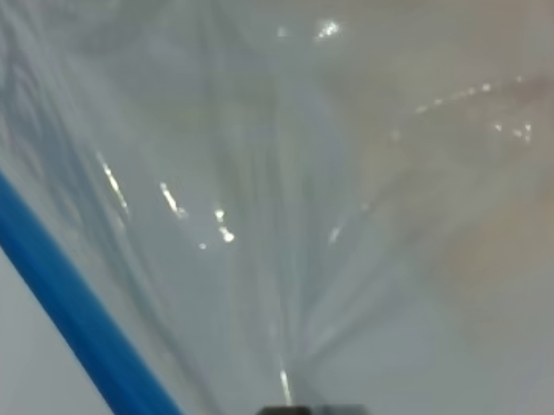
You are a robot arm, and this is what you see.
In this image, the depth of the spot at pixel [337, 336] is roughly 233 mm.
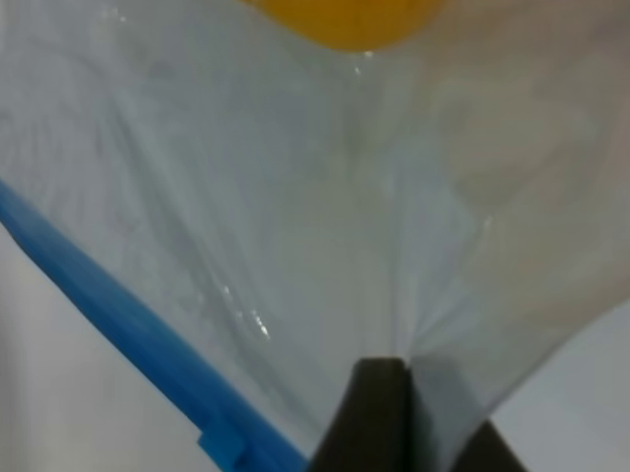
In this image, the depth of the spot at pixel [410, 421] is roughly 98 mm.
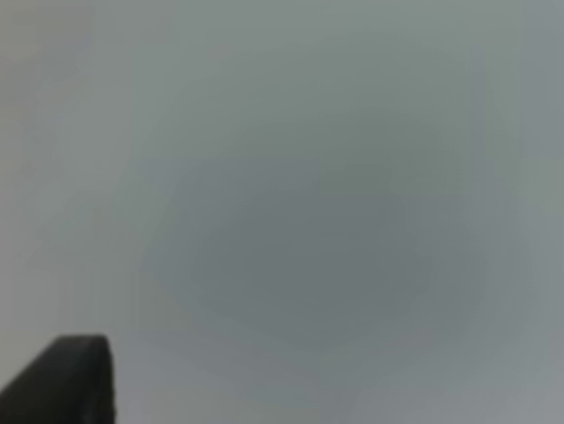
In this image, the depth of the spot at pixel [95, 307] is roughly 433 mm.
